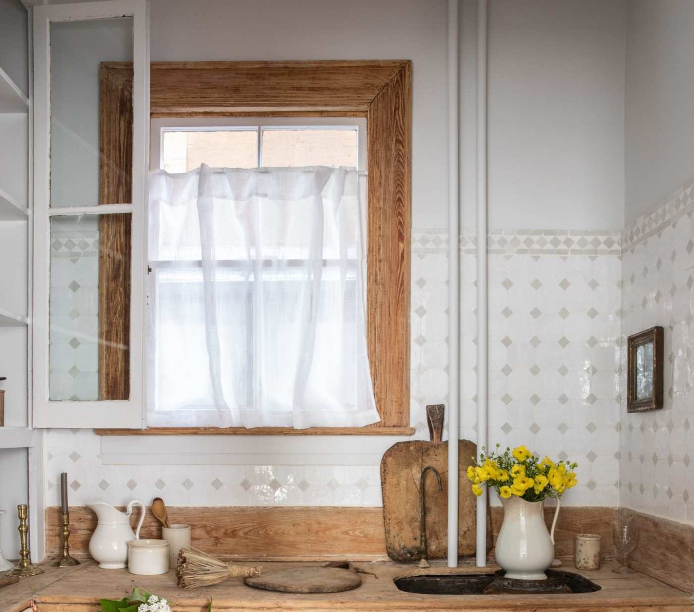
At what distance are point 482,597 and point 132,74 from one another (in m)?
2.03

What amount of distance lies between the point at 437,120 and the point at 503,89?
0.90 feet

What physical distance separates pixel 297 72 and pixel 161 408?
1323 mm

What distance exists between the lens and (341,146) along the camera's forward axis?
3127 millimetres

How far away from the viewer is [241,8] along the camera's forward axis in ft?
10.2

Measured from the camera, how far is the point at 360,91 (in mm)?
3055

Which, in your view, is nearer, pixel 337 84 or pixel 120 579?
pixel 120 579

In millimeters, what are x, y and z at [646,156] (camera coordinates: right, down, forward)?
(1005, -501, 2789)

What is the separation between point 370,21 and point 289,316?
3.73 feet

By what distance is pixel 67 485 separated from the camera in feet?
9.73

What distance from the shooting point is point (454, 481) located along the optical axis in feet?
9.23

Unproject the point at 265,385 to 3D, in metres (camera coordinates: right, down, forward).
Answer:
(-0.29, 0.28, 2.94)

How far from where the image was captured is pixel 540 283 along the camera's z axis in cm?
301

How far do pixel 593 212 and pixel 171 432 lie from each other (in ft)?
5.63

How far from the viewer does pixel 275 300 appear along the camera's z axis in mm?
2959

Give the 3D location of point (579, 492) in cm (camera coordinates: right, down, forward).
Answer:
(83, 66, 296)

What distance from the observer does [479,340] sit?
2.89 m

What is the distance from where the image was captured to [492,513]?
9.62 ft

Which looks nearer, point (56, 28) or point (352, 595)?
point (352, 595)

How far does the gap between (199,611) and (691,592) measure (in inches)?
54.2

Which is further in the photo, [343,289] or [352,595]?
[343,289]
